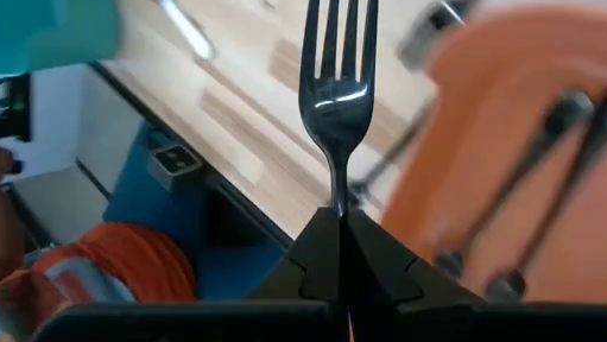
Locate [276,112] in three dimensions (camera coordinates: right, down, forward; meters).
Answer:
(-0.026, -0.057, 0.369)

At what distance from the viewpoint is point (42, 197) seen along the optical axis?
87.41 inches

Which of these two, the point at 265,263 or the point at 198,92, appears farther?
the point at 265,263

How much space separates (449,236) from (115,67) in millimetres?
480

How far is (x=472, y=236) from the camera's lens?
0.29 metres

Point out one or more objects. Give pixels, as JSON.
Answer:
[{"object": "black fork", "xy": [336, 86]}]

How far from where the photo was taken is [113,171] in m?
1.85

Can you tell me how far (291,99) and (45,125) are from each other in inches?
77.17

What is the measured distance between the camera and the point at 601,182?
0.753 feet

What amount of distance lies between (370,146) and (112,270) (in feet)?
1.80

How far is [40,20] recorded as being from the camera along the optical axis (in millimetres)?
529

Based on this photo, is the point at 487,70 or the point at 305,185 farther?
the point at 305,185

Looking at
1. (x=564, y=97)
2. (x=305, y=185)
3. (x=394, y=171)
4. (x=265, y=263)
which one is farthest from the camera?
(x=265, y=263)

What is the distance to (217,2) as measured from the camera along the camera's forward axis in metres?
0.38

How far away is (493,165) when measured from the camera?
0.867ft

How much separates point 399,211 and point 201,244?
52.7cm

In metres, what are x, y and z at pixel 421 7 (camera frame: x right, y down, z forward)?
(0.083, -0.115, 0.265)

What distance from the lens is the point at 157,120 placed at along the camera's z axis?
492mm
